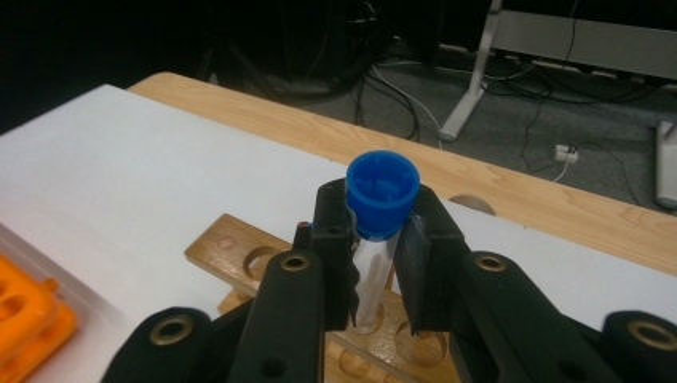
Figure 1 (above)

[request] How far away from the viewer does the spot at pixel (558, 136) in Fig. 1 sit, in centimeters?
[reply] 140.8 centimeters
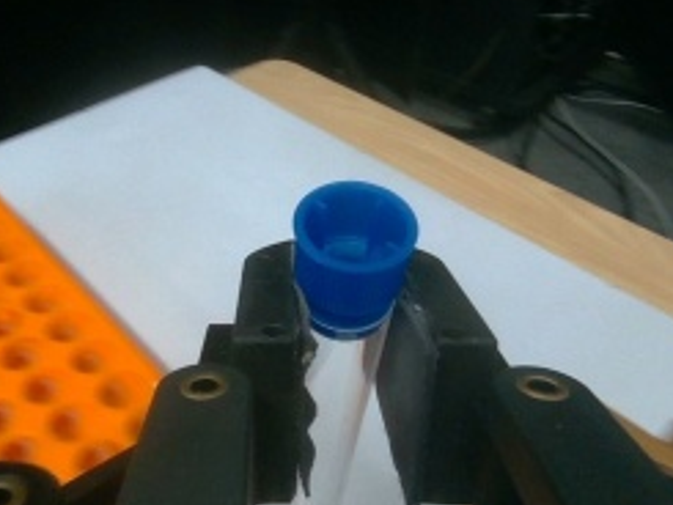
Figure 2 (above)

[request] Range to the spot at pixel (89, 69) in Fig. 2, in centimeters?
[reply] 115.6 centimeters
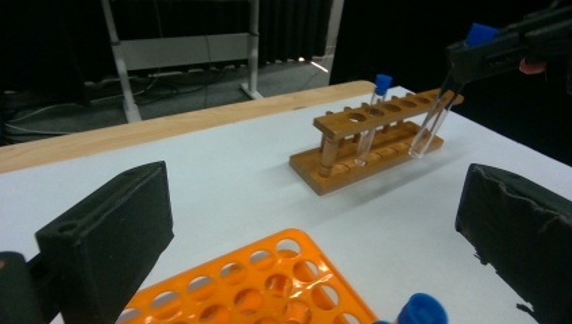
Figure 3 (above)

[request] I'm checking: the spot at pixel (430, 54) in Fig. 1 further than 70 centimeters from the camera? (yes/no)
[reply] yes
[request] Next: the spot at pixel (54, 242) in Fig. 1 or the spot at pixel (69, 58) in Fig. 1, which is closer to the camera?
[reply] the spot at pixel (54, 242) in Fig. 1
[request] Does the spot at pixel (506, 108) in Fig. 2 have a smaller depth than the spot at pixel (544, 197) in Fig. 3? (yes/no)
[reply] no
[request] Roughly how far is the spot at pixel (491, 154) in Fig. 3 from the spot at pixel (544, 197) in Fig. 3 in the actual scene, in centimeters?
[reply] 47.3 centimeters
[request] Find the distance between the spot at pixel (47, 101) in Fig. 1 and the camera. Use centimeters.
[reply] 100.4 centimeters
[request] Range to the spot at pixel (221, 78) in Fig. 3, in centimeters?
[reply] 215.4 centimeters
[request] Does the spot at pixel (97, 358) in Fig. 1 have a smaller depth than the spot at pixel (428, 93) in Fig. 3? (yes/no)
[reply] yes
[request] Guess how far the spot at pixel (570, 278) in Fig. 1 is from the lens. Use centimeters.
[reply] 27.2 centimeters
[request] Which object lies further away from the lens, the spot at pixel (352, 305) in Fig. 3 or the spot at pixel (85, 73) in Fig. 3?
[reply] the spot at pixel (85, 73) in Fig. 3
